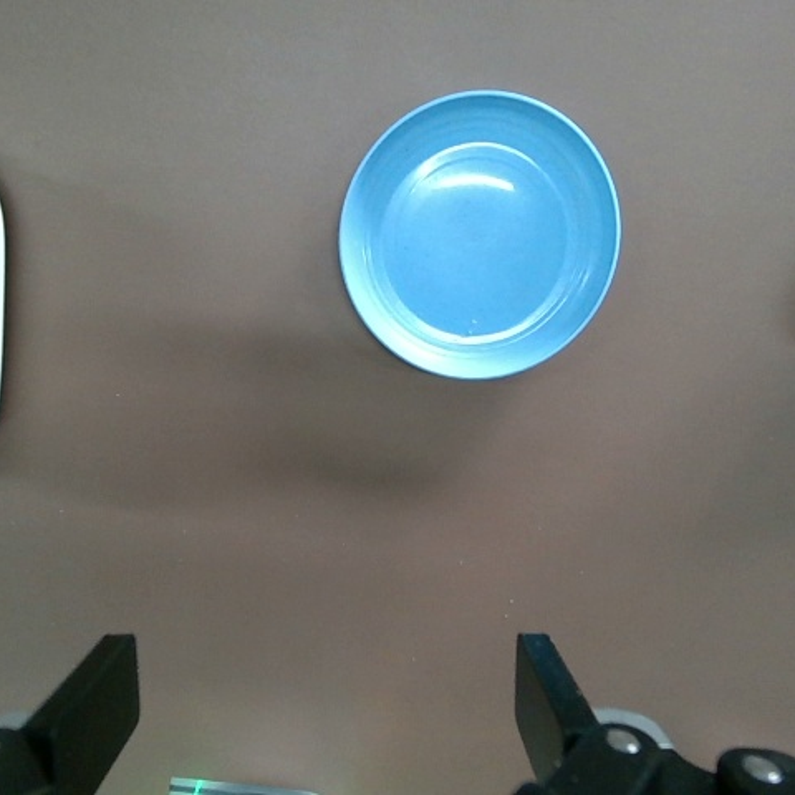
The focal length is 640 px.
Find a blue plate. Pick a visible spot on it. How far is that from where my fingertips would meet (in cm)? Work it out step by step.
Where the fingertips would meet: at (329, 647), depth ≈ 16.4 cm
Blue plate: at (481, 231), depth ≈ 47.0 cm
Ahead = object depth - fingertip depth = 47.0 - 16.4 = 30.6 cm
Right of the fingertips ≈ 9.2 cm
Down from the fingertips ≈ -18.9 cm
Total distance = √(ahead² + right² + down²) = √(30.6² + 9.2² + (-18.9)²) = 37.1 cm
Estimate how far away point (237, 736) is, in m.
0.60
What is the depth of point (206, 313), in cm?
49.0
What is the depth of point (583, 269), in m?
0.47
